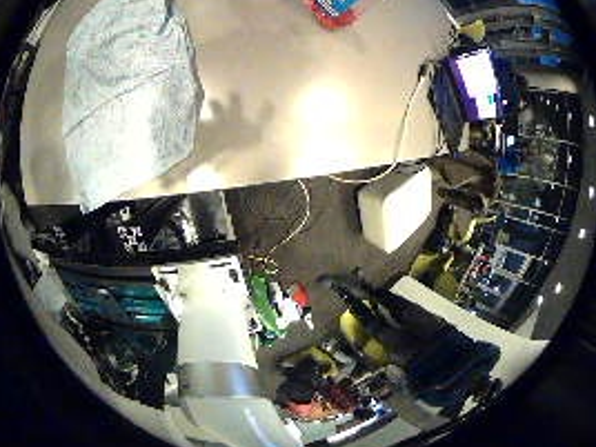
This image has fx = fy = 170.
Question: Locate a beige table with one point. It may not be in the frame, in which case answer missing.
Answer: (299, 101)

